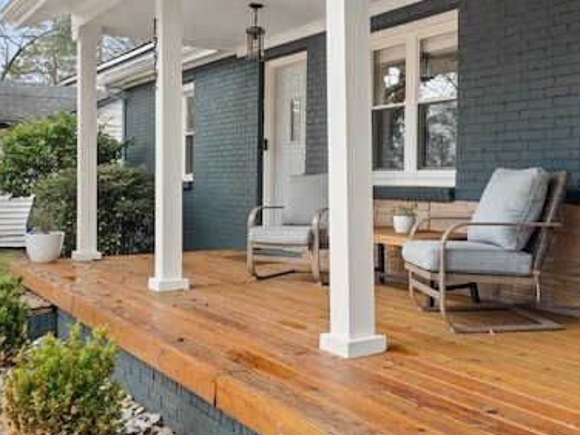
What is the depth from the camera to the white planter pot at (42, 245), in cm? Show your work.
Opposite edges: (25, 245), (63, 245)
True size across the view: about 37.4 cm
Size in the image = 63 - 25 = 38 px
Focal length: about 650 px
Distance = focal length * true size / size in the image = 650 * 37.4 / 38 = 639.7 cm
